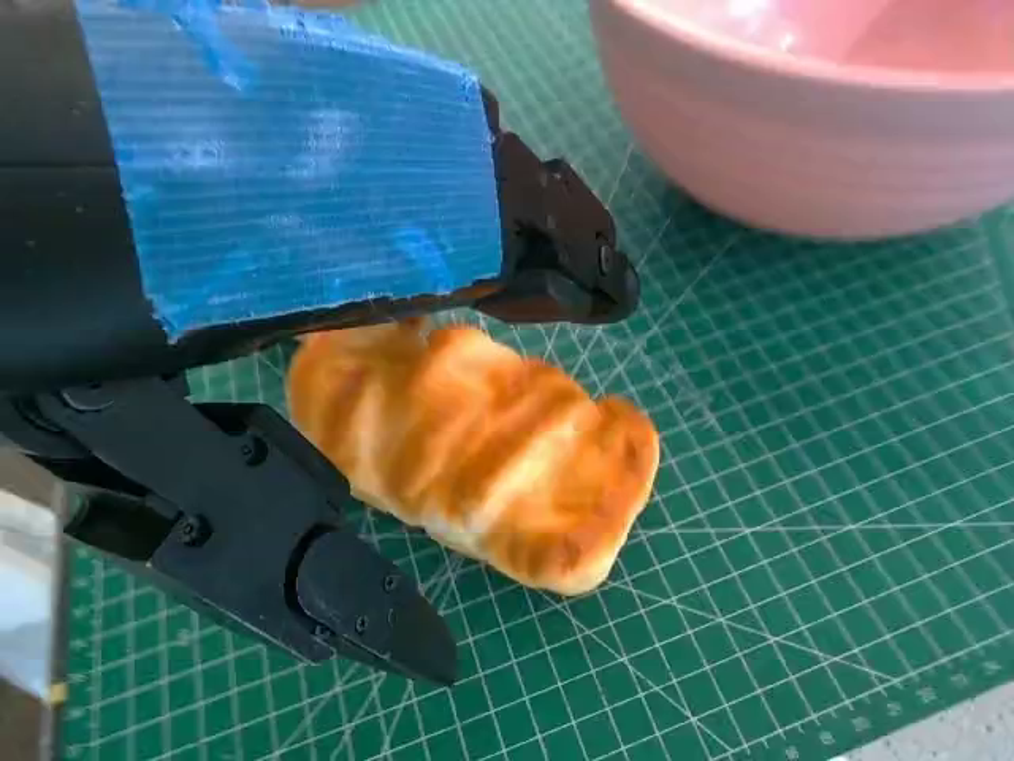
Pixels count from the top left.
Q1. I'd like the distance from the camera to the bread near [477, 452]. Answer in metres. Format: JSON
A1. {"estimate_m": 0.158}

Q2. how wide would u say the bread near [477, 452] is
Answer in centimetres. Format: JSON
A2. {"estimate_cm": 5.4}

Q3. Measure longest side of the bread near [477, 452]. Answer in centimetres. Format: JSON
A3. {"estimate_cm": 10.4}

